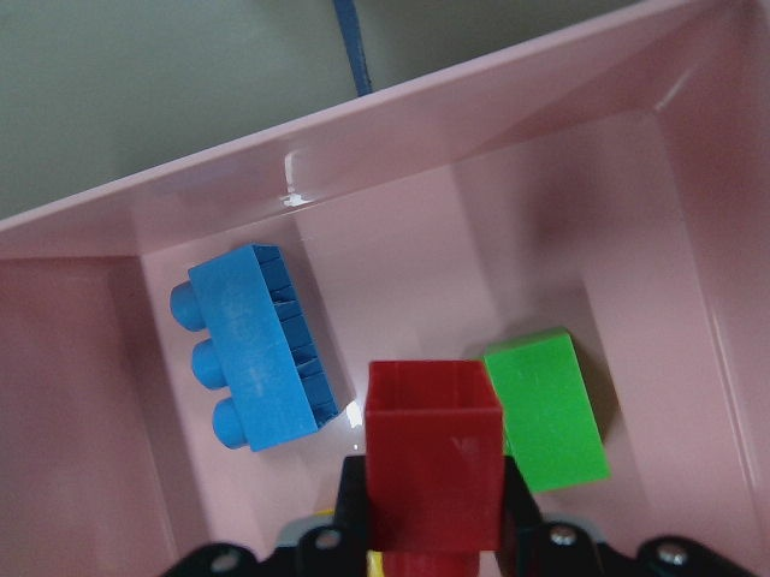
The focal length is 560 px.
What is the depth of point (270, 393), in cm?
26.8
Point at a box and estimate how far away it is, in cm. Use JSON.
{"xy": [570, 179], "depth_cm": 26.5}
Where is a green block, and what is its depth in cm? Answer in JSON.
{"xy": [551, 433], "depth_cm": 24.0}
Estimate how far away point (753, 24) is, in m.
0.159
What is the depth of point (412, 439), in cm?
12.9
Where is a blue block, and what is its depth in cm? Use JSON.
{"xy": [238, 295], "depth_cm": 27.0}
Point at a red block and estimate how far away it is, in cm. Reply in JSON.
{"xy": [434, 414], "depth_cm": 12.8}
